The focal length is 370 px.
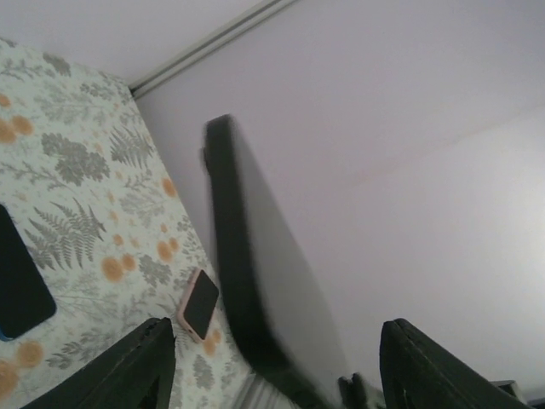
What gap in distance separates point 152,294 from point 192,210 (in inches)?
12.37

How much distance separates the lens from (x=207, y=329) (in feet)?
2.27

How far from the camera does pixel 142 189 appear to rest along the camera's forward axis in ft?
2.35

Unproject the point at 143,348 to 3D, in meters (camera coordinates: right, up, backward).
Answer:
(-0.026, -0.029, -0.074)

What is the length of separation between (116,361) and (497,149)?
0.83 m

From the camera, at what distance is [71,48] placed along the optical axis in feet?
2.12

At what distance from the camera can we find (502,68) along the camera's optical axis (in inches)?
28.08

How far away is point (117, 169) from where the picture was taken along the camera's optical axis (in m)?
0.67

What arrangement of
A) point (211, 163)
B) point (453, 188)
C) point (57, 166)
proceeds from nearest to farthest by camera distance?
point (211, 163), point (57, 166), point (453, 188)

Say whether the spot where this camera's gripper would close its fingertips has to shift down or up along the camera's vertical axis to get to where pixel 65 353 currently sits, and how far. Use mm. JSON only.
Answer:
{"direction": "down", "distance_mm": 140}

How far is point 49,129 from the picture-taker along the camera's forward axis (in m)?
0.56

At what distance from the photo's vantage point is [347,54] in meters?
0.78

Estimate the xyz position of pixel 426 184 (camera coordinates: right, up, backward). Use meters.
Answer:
(0.323, 0.042, -0.773)

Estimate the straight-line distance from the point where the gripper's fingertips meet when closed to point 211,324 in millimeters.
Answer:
686

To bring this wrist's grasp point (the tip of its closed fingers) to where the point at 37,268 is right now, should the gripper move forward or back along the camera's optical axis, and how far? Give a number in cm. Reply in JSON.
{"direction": "forward", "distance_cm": 33.6}

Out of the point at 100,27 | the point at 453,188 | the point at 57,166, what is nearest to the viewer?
the point at 57,166

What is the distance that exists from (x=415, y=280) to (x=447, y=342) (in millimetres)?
151

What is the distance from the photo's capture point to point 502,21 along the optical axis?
70.3cm

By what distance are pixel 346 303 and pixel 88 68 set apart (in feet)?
2.42

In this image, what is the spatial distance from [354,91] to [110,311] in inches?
24.47

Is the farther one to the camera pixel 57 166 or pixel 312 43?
pixel 312 43

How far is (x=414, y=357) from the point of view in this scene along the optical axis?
70 mm

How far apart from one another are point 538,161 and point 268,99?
1.844ft

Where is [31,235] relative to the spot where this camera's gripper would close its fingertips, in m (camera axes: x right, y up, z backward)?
(-0.301, -0.004, -0.358)

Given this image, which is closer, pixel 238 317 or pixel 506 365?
pixel 238 317

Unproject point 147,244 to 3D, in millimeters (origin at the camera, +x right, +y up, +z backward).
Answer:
(-224, -72, -659)

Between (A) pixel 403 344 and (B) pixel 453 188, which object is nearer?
(A) pixel 403 344
